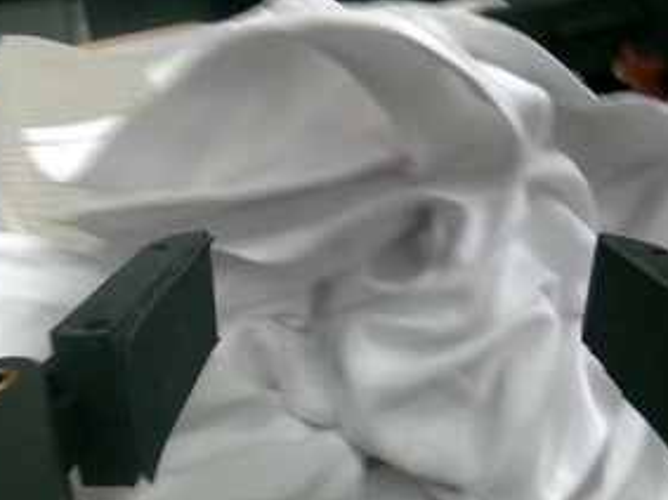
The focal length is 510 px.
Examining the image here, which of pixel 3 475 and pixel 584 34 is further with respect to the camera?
pixel 584 34

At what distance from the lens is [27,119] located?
1.044 ft

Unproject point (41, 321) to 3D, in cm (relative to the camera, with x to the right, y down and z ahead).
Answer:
(-10.9, 2.7, 19.3)

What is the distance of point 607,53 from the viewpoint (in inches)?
6.28

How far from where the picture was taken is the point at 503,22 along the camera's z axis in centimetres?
15.3

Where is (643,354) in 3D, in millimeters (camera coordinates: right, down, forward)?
(48, 16, 77)

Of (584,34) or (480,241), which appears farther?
(584,34)

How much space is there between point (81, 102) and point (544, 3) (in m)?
0.300

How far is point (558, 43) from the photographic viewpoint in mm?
163

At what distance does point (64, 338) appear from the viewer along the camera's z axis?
0.065 m

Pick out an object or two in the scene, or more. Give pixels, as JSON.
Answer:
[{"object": "bunched white cloth", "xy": [418, 248]}]

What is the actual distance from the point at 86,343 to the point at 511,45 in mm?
130

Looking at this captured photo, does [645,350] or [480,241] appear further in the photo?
[480,241]

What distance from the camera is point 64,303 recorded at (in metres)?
0.197

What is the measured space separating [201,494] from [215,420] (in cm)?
1.9

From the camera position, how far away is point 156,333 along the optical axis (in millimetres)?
75

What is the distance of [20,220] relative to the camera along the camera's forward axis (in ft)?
0.787
